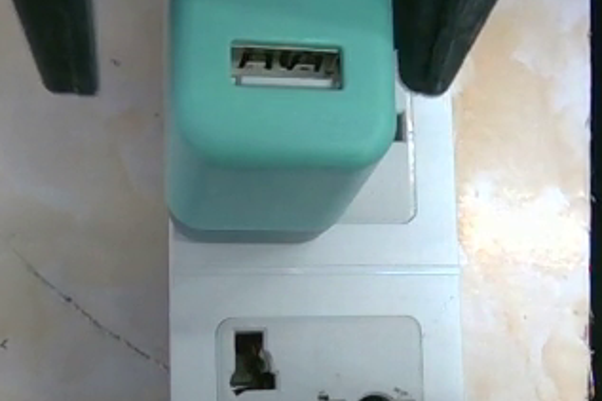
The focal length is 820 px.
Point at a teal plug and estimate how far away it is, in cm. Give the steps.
Position in the image: (280, 88)
Opposite edges: (169, 55), (394, 55)
Size in pixels = 394 - 169 = 225 px
Physical size: about 2.4 cm
Distance = focal length * physical size / size in pixels = 820 * 2.4 / 225 = 8.7 cm
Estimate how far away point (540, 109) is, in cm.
18.5
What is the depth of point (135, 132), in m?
0.173
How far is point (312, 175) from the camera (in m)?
0.094
